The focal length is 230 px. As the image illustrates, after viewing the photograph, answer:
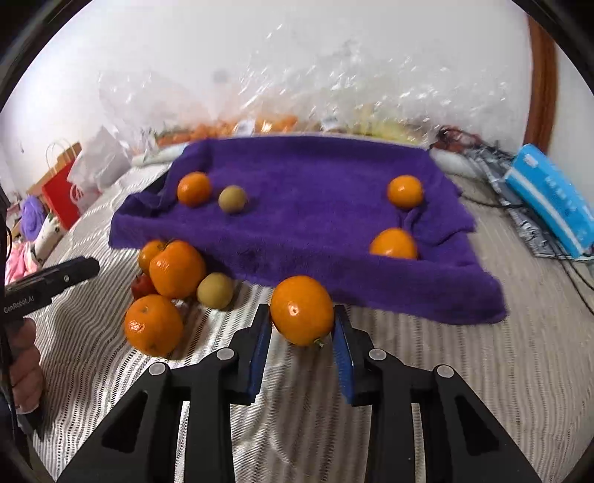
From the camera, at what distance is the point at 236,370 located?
0.236 ft

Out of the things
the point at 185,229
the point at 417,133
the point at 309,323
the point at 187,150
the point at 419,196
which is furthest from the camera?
the point at 187,150

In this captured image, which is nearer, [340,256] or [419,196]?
[340,256]

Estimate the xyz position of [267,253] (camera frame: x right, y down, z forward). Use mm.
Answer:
(-22, 0, 142)

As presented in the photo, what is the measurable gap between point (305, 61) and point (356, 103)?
0.438 feet

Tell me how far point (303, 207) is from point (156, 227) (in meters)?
0.137

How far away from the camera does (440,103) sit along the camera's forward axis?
273 millimetres

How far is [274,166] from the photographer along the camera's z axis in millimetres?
287

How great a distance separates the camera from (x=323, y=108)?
1.046 ft

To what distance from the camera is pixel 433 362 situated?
0.111 m

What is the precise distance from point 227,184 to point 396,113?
0.266m

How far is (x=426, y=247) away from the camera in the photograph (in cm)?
16.3

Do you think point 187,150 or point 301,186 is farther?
point 187,150

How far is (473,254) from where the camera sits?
0.117 meters

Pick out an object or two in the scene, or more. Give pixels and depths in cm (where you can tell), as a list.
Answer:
- purple towel (316, 223): 19.8 cm
- stem (167, 245)
- striped bedcover (464, 334): 11.8 cm

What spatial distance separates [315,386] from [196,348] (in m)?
0.079

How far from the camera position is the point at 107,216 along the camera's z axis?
0.272 metres

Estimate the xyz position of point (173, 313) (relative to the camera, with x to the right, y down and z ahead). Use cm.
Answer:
(-8.1, 3.8, 12.5)
